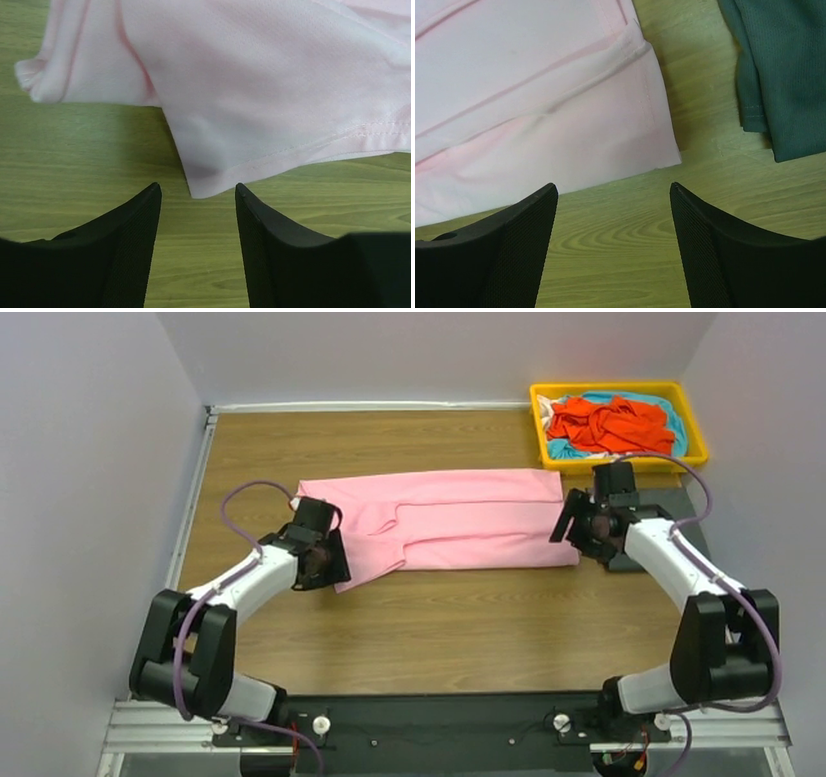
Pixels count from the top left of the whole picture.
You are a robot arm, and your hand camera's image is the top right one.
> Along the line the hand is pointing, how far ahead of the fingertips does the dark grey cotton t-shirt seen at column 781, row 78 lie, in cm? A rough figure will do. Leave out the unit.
5
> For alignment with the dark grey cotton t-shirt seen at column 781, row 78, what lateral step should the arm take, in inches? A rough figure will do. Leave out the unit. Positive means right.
4
